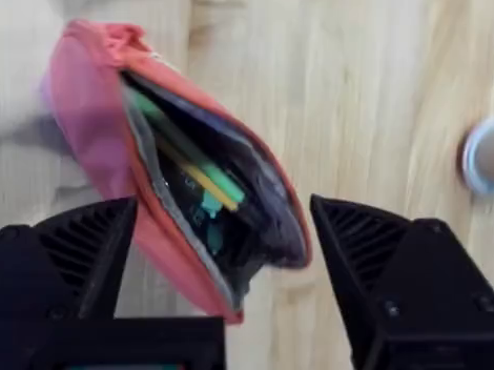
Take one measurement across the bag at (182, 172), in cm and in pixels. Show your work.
True span ≈ 21.8 cm
Opposite edges: (63, 34), (262, 265)
Span in pixels = √((262 − 63)² + (265 − 34)²) = 305 px
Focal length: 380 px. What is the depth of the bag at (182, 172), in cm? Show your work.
Depth = focal length × true span ÷ span in pixels = 380 × 21.8 ÷ 305 = 27.2 cm
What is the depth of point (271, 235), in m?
0.293
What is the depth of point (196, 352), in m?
0.090
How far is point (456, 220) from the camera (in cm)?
40.6
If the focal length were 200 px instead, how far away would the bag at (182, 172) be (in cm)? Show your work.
Depth = focal length × true span ÷ span in pixels = 200 × 21.8 ÷ 305 = 14.3 cm
